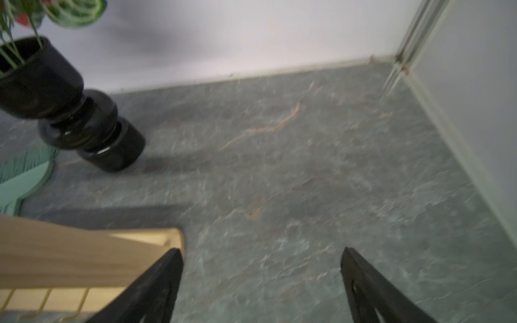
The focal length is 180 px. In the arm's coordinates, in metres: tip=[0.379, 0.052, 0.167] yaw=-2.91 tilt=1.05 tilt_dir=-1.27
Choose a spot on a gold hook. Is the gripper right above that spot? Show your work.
Gold hook: pixel (83, 299)
Where the gripper would land: (276, 274)
Gap right in the image ~ -0.234 m
Gap up in the image ~ -0.026 m
Image right, in the arm's axes = (cos(yaw), sin(yaw)) = (cos(-2.91), sin(-2.91)) = (-0.973, -0.230)
Image up, in the arm's axes = (-sin(yaw), cos(yaw)) = (0.230, -0.973)
Move = gap right * image right + gap up * image up = -0.234 * (-0.973, -0.230) + (-0.026) * (0.230, -0.973) = (0.222, 0.079) m
Target = tip + move = (0.379, 0.052) + (0.222, 0.079) = (0.601, 0.131) m
Distance to move = sqrt(0.222**2 + 0.079**2) = 0.236 m
Lined up (within 0.02 m)? 0.236 >= 0.02, so no
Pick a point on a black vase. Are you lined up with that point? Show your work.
Black vase: pixel (63, 103)
Where the gripper would land: (276, 274)
Gap right in the image ~ -0.257 m
Gap up in the image ~ 0.169 m
Image right, in the arm's axes = (cos(yaw), sin(yaw)) = (cos(-2.91), sin(-2.91)) = (-0.973, -0.230)
Image up, in the arm's axes = (-sin(yaw), cos(yaw)) = (0.230, -0.973)
Move = gap right * image right + gap up * image up = -0.257 * (-0.973, -0.230) + 0.169 * (0.230, -0.973) = (0.289, -0.105) m
Target = tip + move = (0.379, 0.052) + (0.289, -0.105) = (0.668, -0.053) m
Distance to move = sqrt(0.289**2 + (-0.105)**2) = 0.307 m
Lined up (within 0.02 m)? 0.307 >= 0.02, so no
